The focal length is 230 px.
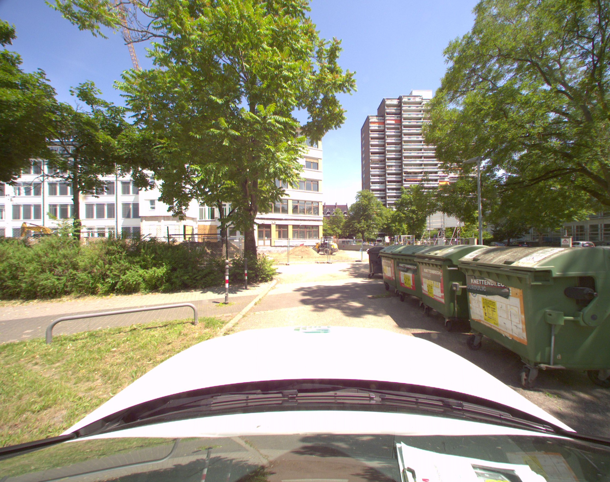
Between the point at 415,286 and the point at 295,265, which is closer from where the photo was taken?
the point at 415,286

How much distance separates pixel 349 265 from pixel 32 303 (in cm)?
1488

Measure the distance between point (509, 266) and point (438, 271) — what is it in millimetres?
1512

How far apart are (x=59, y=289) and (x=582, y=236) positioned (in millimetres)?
63746

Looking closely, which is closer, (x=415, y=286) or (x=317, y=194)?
(x=415, y=286)

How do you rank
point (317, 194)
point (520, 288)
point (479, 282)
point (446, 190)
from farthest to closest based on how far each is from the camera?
point (317, 194) > point (446, 190) > point (479, 282) > point (520, 288)

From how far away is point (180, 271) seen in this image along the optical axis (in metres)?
7.53

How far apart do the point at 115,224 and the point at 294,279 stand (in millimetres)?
45976

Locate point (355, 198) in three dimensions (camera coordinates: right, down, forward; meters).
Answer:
(10.52, -9.04, 51.33)

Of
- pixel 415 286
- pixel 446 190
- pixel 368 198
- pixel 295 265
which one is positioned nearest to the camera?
pixel 415 286

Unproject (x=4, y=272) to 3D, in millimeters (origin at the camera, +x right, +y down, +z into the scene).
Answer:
(-8406, 890, 6295)

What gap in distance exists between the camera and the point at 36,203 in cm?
4111

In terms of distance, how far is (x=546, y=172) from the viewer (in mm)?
12421

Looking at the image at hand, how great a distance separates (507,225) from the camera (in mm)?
40086

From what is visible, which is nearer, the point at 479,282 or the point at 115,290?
the point at 479,282

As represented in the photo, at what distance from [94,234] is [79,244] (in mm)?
45224

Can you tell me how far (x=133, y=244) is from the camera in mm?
8161

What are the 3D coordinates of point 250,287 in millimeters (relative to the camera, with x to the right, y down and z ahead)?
(-2039, 1640, 7853)

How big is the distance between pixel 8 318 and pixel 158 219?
1481 inches

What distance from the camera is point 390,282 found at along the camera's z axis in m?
6.94

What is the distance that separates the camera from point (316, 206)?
40.6 metres

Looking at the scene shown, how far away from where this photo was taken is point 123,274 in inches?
280

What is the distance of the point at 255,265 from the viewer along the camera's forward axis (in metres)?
8.62
